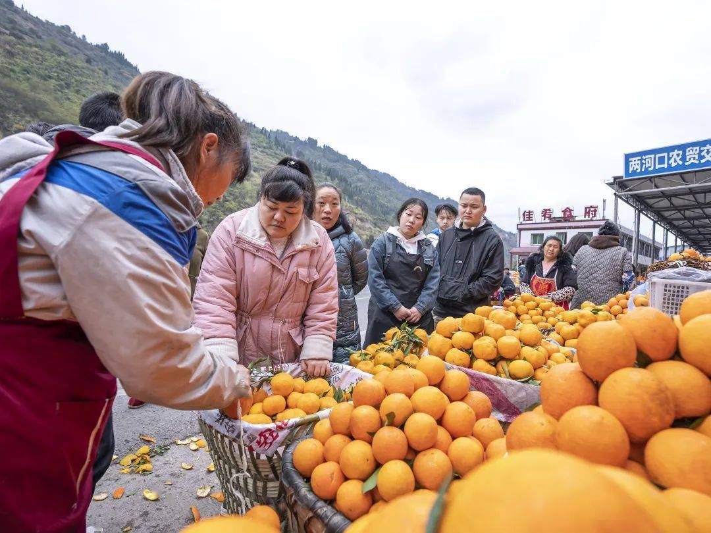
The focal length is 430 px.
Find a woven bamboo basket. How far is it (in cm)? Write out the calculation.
Location: (254, 465)
Endpoints: (218, 477), (318, 420)
Span in the image = √((318 − 218)² + (477 − 420)²) = 115 px
Real span ≈ 35.8 cm
Depth = focal length × real span / span in the image = 430 × 35.8 / 115 = 133.9 cm
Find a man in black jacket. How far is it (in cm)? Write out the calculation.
Location: (469, 259)
Endpoints: (459, 316), (480, 189)
Span in the image = √((480 − 459)² + (316 − 189)²) = 129 px
Real span ≈ 86.0 cm
Depth = focal length × real span / span in the image = 430 × 86.0 / 129 = 286.7 cm
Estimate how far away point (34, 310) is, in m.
0.91
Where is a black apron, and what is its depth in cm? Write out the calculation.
Location: (402, 287)
Endpoints: (380, 341), (421, 240)
Span in the image = √((421 − 380)² + (341 − 240)²) = 109 px
Real span ≈ 69.4 cm
Depth = focal length × real span / span in the image = 430 × 69.4 / 109 = 273.8 cm
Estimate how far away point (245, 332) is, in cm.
172.6
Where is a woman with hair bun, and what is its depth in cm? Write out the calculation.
Location: (272, 276)
Endpoints: (270, 362), (285, 157)
Span in the image = √((285 − 270)² + (362 − 157)²) = 206 px
Real span ≈ 81.1 cm
Depth = focal length × real span / span in the image = 430 × 81.1 / 206 = 169.3 cm
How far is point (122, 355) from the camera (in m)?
0.92
